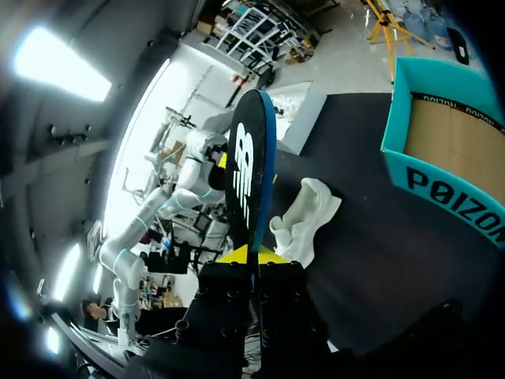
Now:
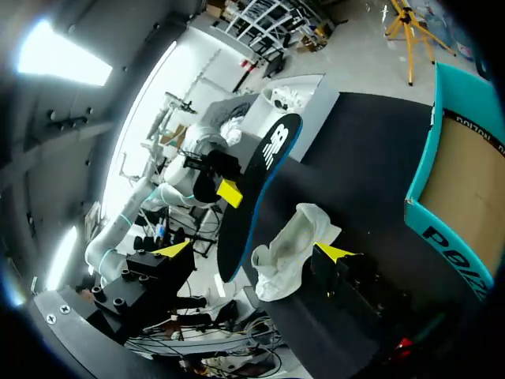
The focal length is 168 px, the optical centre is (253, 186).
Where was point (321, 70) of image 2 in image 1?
[309, 78]
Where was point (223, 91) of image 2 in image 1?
[217, 107]
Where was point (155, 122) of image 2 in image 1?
[157, 136]
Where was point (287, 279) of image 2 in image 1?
[301, 248]
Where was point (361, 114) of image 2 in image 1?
[346, 109]
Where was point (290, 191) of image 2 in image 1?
[294, 180]
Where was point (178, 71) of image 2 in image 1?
[172, 89]
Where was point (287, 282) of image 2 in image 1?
[302, 251]
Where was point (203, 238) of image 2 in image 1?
[209, 249]
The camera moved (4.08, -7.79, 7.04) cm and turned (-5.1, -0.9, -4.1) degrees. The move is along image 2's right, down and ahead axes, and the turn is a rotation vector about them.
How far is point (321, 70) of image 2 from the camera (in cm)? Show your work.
Same point in image 1: (309, 78)
Lens distortion: too large to triangulate
Estimated depth: about 179.1 cm
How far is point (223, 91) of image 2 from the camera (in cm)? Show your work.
Same point in image 1: (217, 107)
Lens distortion: too large to triangulate
Estimated depth: about 352.2 cm
